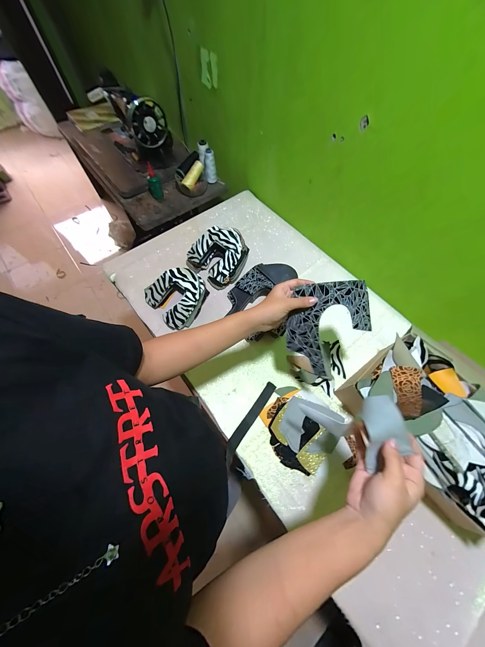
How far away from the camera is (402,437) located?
28.0cm

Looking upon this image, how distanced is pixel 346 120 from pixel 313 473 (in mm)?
973

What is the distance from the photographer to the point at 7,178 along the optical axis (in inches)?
70.60

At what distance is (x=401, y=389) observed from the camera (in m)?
0.474

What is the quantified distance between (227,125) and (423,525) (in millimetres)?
1338

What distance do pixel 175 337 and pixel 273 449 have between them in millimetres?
345

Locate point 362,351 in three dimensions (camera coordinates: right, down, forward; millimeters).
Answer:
(332, 77, 621)

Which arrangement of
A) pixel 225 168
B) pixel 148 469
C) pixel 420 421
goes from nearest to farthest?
pixel 148 469, pixel 420 421, pixel 225 168

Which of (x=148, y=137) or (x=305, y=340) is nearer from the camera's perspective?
(x=305, y=340)

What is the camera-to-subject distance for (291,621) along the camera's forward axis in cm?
23.0

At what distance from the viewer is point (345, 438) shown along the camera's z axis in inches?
20.01

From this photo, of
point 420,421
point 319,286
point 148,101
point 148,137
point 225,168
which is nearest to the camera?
point 319,286

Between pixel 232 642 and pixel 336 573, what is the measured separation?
12.5 centimetres

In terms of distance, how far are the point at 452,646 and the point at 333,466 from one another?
29.1cm

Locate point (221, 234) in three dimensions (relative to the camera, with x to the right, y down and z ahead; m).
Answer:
(-0.063, -0.266, 0.667)

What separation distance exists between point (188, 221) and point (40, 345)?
2.459 feet

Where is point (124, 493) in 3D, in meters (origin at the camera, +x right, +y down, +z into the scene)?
(-0.090, 0.130, 0.171)

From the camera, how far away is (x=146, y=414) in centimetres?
21.0

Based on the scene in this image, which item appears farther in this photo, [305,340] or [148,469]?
[305,340]

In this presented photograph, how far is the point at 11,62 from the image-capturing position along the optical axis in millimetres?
1570

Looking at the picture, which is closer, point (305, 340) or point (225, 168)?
point (305, 340)

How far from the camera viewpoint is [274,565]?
265 millimetres

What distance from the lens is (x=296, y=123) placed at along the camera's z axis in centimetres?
71.3
